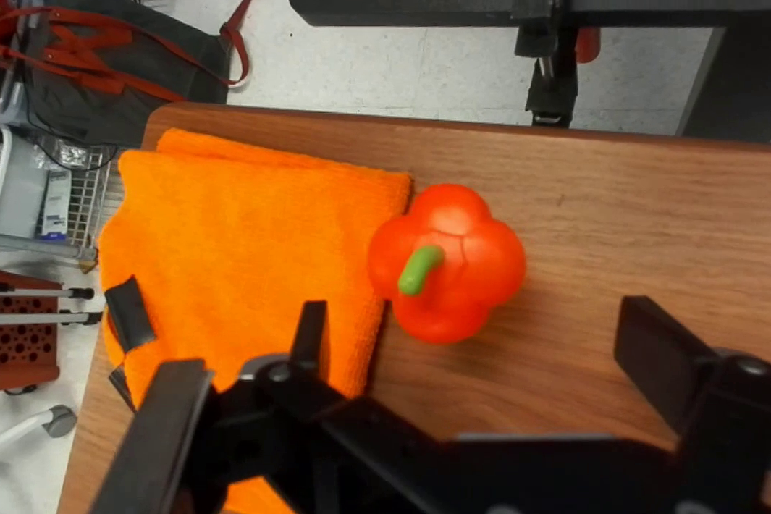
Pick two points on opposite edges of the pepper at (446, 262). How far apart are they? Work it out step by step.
True span ≈ 4.6 cm
Endpoints: (394, 312), (493, 217)
Span in the image = √((493 - 394)² + (312 - 217)²) = 137 px
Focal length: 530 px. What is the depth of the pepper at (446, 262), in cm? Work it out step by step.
Distance from the camera = focal length · true span / span in the image = 530 · 4.6 / 137 = 17.8 cm
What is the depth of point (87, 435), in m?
0.303
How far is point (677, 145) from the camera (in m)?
0.199
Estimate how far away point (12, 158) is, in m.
1.178
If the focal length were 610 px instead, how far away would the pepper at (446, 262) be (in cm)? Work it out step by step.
Distance from the camera = focal length · true span / span in the image = 610 · 4.6 / 137 = 20.5 cm
